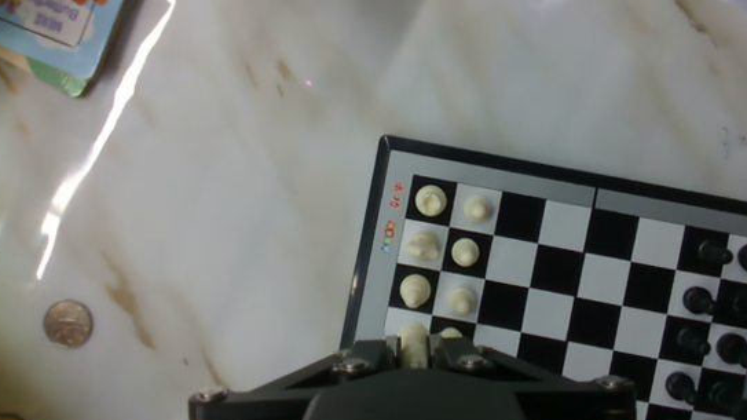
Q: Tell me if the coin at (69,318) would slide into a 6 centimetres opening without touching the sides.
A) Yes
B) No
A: A
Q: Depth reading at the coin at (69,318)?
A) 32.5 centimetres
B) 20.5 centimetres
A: A
